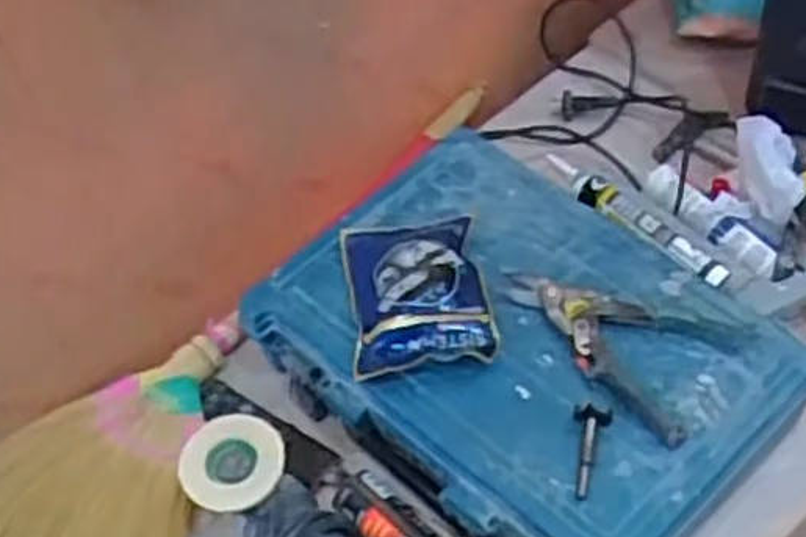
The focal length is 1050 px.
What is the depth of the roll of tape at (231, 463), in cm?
96.1
